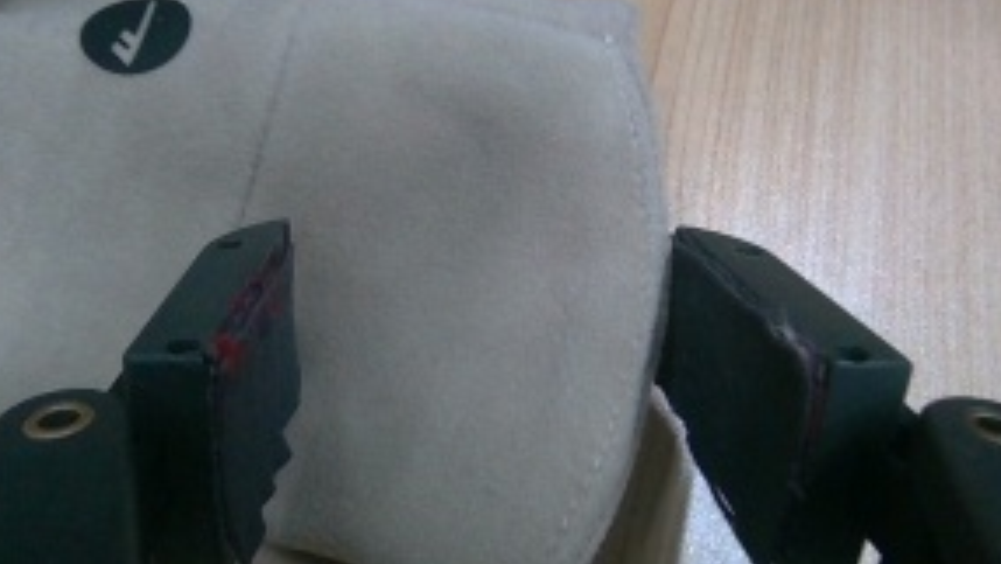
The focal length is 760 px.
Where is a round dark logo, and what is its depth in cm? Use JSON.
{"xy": [134, 36], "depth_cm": 12.0}
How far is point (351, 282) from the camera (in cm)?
10.2
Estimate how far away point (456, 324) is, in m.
0.098
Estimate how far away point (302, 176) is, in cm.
10.8
